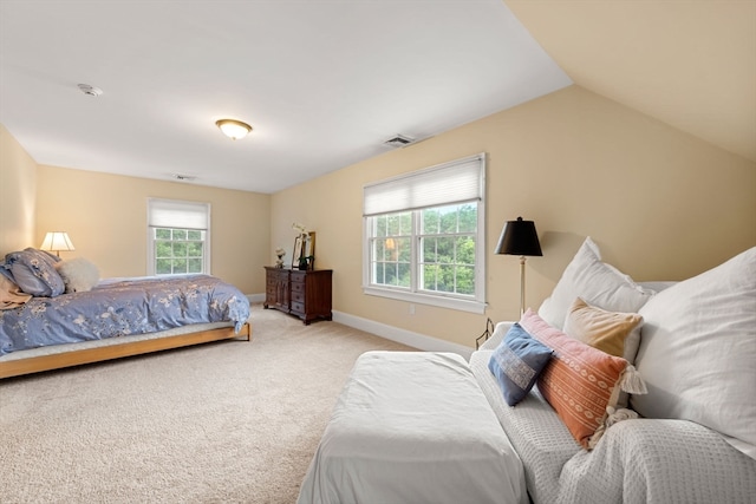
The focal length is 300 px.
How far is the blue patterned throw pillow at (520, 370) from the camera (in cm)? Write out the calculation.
Endpoints: (546, 346), (506, 404)
Actual size ≈ 30.8 cm
Size in the image = √((546 − 506)² + (404 − 346)²) = 70 px
Distance = focal length × actual size ÷ size in the image = 300 × 30.8 ÷ 70 = 132.0 cm
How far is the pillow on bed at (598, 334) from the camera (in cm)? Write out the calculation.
Endpoints: (568, 315), (639, 344)
Actual size ≈ 30.5 cm
Size in the image = √((639 − 568)² + (344 − 315)²) = 77 px
Distance = focal length × actual size ÷ size in the image = 300 × 30.5 ÷ 77 = 118.8 cm
